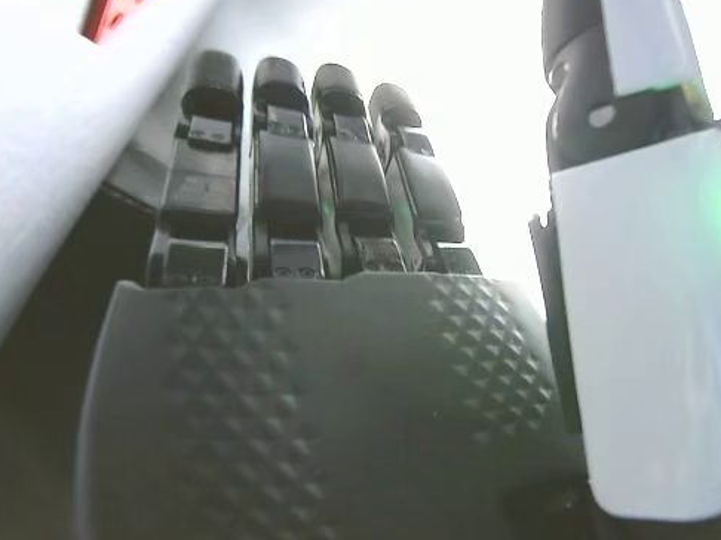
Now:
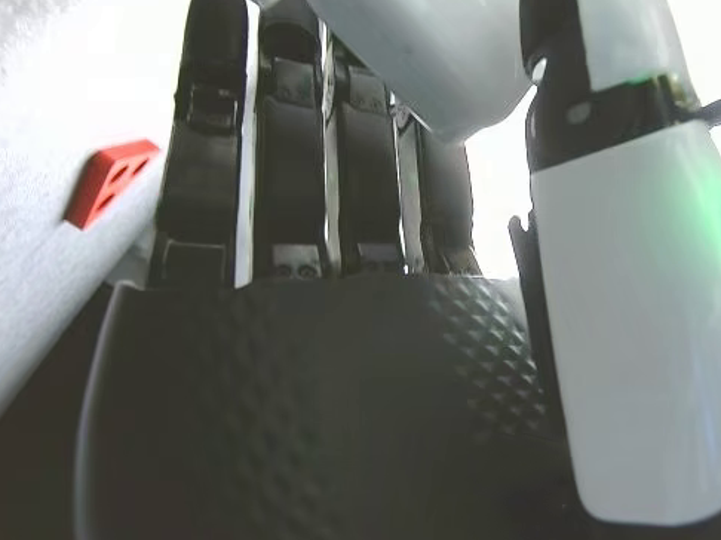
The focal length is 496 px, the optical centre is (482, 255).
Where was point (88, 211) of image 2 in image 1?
[98, 22]
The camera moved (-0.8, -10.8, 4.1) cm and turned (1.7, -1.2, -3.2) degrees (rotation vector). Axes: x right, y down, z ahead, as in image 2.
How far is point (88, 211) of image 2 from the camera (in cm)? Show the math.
Match in image 1: (98, 22)
Lens distortion: too large to triangulate
Depth by eye ≈ 22.9 cm
